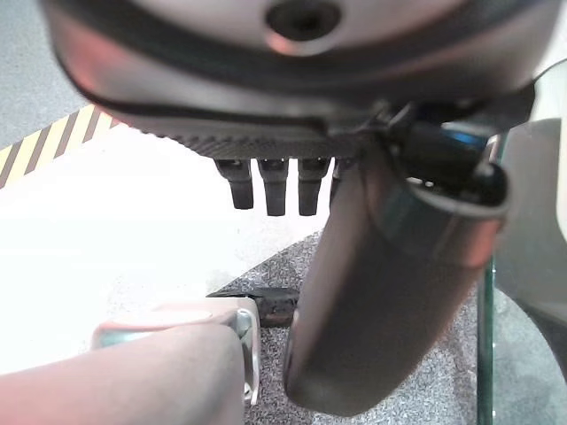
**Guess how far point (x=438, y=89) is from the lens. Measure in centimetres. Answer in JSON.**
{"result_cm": 5.1}

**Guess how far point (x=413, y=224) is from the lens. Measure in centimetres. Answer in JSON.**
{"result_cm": 4.8}

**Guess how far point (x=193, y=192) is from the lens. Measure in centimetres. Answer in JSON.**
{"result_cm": 55.3}

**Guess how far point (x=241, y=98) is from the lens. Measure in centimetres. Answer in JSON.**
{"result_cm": 5.3}

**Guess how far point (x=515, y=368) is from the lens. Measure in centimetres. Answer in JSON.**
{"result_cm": 51.8}

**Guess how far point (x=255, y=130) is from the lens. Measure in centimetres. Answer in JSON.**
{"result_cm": 6.2}

